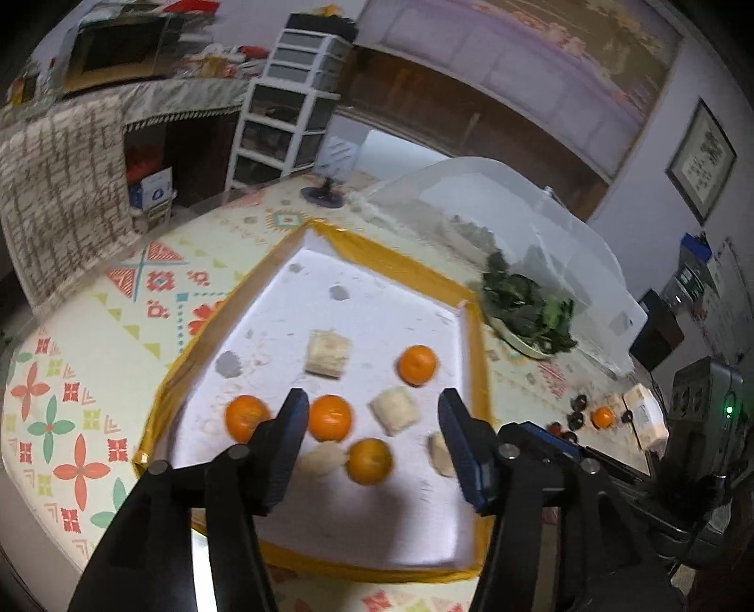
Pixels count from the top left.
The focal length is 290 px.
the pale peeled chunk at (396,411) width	1.2 in
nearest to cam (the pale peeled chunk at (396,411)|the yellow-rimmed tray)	the yellow-rimmed tray
